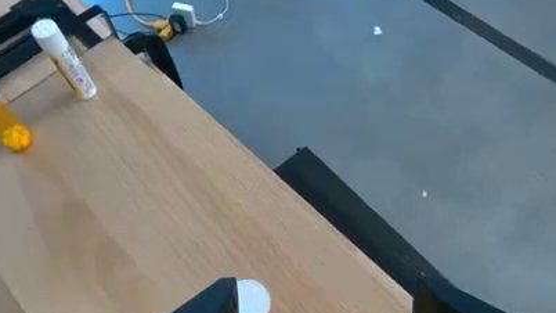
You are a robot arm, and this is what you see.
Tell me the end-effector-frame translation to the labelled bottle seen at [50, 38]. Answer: 18.9 centimeters to the left, 6.4 centimeters up, 25.9 centimeters forward
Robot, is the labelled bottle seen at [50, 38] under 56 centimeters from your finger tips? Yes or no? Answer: yes
